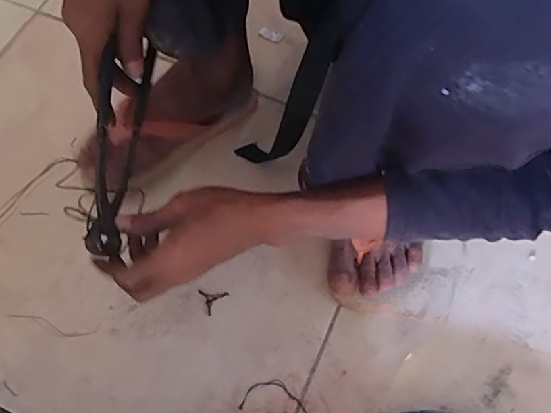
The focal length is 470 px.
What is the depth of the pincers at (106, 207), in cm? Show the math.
Endpoints: (148, 38), (107, 258)
Actual size ≈ 19.0 cm
Size in pixels = sqrt((148 - 107)^2 + (258 - 38)^2) = 224 px
Distance = focal length * actual size / size in pixels = 470 * 19.0 / 224 = 39.9 cm
